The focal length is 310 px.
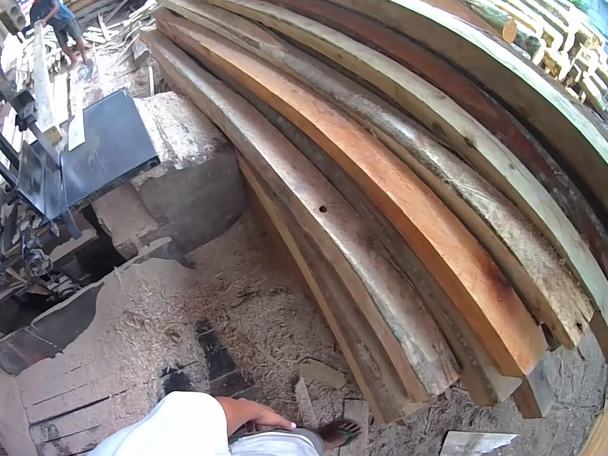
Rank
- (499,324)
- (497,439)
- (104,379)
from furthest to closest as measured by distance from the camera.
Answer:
1. (104,379)
2. (497,439)
3. (499,324)

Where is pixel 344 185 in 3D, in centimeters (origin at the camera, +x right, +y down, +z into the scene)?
(12.3, -12.9, 91.3)

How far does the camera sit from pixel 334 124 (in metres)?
0.87

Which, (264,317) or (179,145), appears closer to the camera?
(179,145)

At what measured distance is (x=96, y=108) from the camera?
1.14 meters

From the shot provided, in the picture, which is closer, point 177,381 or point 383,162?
point 383,162

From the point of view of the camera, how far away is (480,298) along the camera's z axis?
1.982 ft

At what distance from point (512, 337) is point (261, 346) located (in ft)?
3.79

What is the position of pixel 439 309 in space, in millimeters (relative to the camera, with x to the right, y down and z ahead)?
(363, 203, 730)

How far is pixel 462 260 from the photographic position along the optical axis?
0.65 m

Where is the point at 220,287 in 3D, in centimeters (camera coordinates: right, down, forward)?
(-43.7, 31.5, 155.0)

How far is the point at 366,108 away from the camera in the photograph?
824 mm

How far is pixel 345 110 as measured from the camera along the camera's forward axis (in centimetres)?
88.3

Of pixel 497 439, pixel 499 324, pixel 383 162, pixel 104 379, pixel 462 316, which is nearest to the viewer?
pixel 499 324

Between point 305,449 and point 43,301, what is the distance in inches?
72.84

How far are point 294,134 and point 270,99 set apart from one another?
0.504 feet

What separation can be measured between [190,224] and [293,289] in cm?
60.4

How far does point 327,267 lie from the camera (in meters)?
0.92

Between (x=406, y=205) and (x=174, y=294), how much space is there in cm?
119.0

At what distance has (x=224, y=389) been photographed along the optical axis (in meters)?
1.27

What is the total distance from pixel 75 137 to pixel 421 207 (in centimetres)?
136.3

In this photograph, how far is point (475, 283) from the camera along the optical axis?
0.62 m

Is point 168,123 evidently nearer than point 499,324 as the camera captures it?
No
